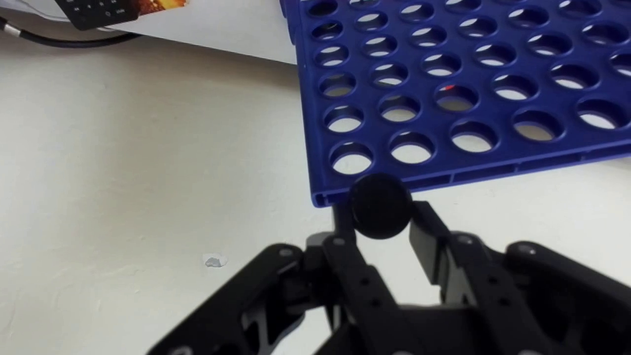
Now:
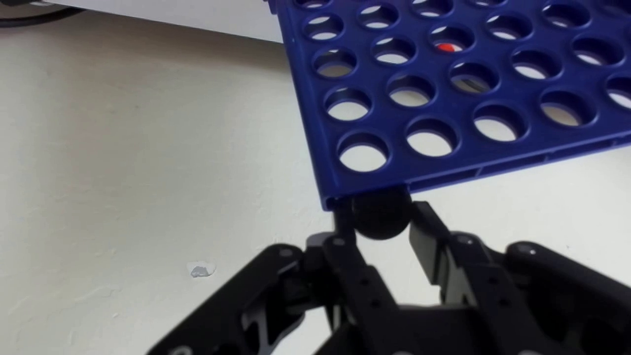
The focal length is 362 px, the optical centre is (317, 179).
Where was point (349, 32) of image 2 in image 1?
[352, 59]
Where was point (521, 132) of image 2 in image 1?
[494, 145]
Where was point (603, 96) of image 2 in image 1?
[573, 116]
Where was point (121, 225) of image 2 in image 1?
[150, 215]
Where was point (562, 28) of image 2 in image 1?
[545, 56]
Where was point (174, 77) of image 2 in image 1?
[210, 94]
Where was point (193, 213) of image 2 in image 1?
[213, 211]
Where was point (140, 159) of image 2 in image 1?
[173, 161]
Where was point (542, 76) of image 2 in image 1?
[523, 97]
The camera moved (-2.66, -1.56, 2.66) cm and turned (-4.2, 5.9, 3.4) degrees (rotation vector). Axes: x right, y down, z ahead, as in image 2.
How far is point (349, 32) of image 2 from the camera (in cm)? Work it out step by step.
Same point in image 1: (352, 59)
Lens distortion: small
Without the rotation = (352, 59) rotated by (4.2, -5.9, -3.4) degrees = (307, 28)
Shift in x = 307 − 349 = -42 px
Pixels from centre = 307 − 317 = -10 px
Depth = (focal length × move right − pixels from centre × move ahead) / shift = (362 × (-2.66) − (-10) × 2.66) / (-42) = (-962.92 − (-26.6)) / (-42) = -936.32 / (-42) = 22.3 cm
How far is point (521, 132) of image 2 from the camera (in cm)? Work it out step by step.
Same point in image 1: (494, 145)
Lens distortion: small
Without the rotation = (494, 145) rotated by (4.2, -5.9, -3.4) degrees = (448, 111)
Shift in x = 448 − 521 = -73 px
Pixels from centre = 448 − 317 = 131 px
Depth = (focal length × move right − pixels from centre × move ahead) / shift = (362 × (-2.66) − 131 × 2.66) / (-73) = (-962.92 − 348.46) / (-73) = -1311.38 / (-73) = 18.0 cm
